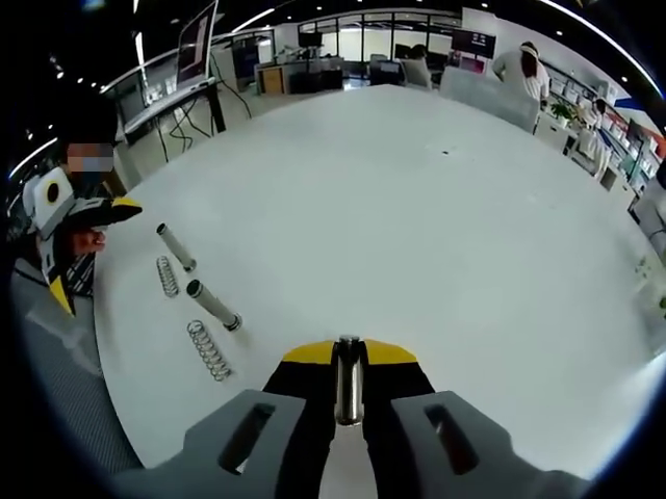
* **extra depth of pixel x=450, y=109 over pixel x=265, y=229:** 359 millimeters
* **extra depth of pixel x=424, y=261 over pixel x=227, y=341:** 45 millimeters
* **extra depth of pixel x=402, y=156 over pixel x=174, y=217:** 73 millimeters
* **viewer distance to pixel x=232, y=292:** 173 millimeters
* **point-to-point distance pixel x=402, y=156–pixel x=232, y=292:** 302 millimeters
